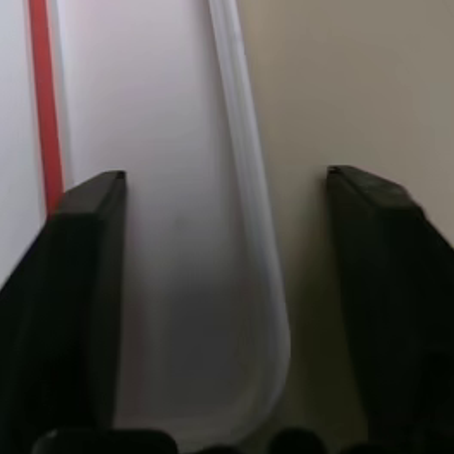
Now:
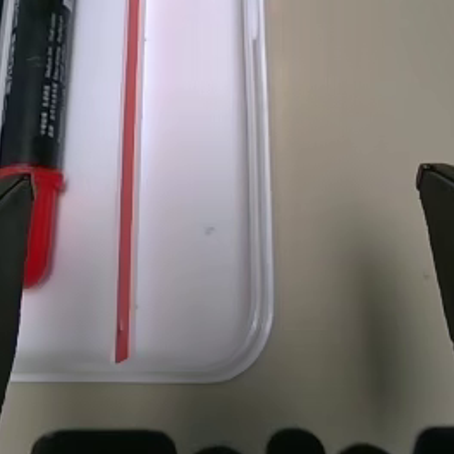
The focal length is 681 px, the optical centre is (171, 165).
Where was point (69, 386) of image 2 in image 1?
out of view
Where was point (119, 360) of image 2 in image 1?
hidden
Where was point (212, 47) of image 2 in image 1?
out of view
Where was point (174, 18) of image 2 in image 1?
out of view
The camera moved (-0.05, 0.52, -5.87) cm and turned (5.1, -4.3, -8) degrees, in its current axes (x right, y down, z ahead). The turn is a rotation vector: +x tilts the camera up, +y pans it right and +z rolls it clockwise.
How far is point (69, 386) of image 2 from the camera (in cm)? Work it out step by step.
In image 1: out of view, so can't triangulate
Depth ~ 18.0 cm
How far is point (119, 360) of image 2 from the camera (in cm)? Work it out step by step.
In image 1: hidden, so can't triangulate
Depth ~ 17.8 cm
